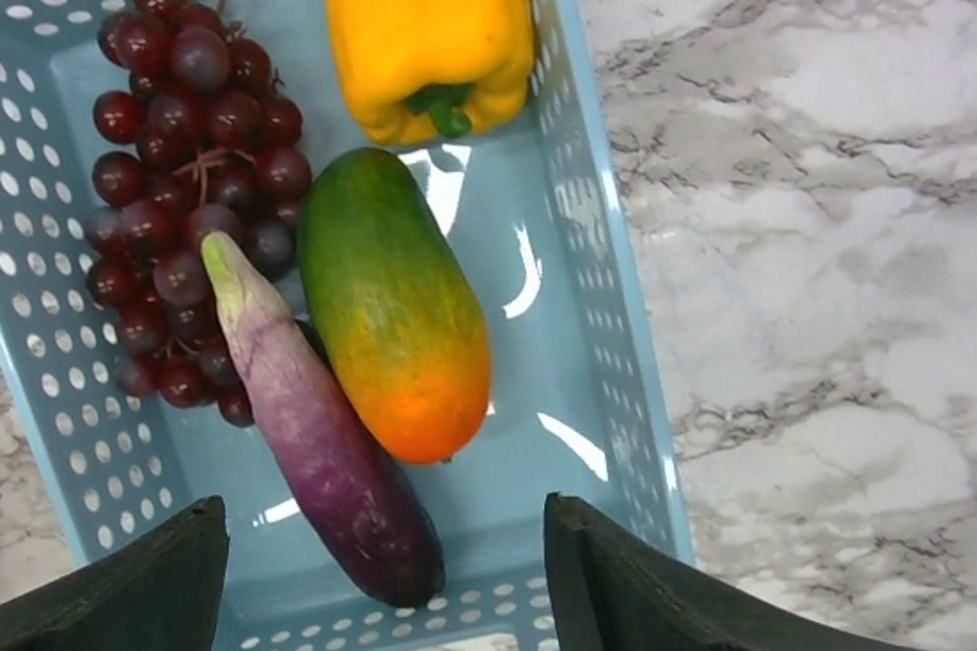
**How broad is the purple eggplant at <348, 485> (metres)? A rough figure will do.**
approximately 0.03 m

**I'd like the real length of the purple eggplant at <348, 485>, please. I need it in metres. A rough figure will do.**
approximately 0.15 m

